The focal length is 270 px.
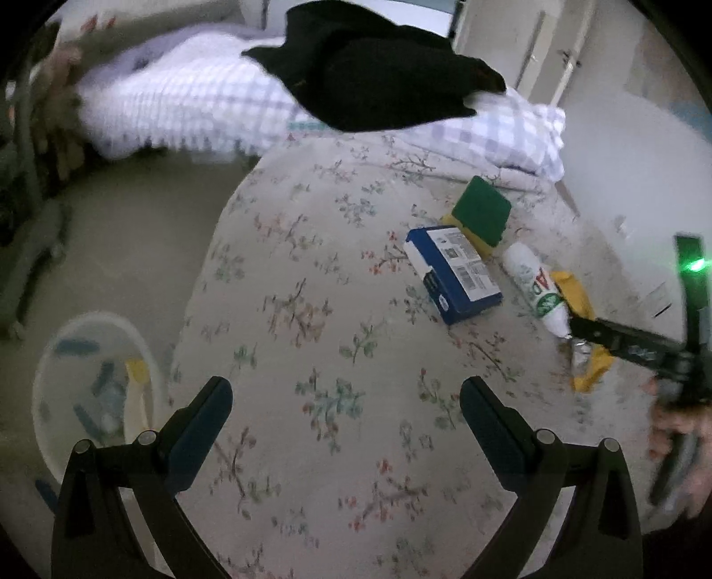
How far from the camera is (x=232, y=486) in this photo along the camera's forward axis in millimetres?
127

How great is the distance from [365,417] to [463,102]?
38.1 cm

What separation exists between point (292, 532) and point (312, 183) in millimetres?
313

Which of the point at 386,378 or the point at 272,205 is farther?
the point at 272,205

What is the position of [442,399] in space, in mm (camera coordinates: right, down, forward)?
(66, 69, 175)

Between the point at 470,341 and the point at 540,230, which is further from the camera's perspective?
the point at 540,230

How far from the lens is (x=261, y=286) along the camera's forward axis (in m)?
0.20

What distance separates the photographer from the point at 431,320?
208 mm

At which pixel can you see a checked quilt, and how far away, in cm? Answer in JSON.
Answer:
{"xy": [187, 107], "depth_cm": 38.7}

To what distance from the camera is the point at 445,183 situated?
0.31 meters

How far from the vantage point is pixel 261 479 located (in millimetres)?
132

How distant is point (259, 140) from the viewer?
1.333ft

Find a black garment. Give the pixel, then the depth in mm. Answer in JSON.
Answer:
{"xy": [378, 76], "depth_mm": 271}

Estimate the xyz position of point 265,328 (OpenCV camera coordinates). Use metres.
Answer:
(-0.058, 0.020, 0.187)

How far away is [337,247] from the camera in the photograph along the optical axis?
23.4 centimetres

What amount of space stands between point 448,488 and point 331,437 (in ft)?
0.28

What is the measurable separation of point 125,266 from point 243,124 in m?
0.45

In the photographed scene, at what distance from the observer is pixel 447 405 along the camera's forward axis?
173 millimetres

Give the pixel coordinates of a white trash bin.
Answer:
(96, 315)

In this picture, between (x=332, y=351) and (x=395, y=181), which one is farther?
(x=395, y=181)
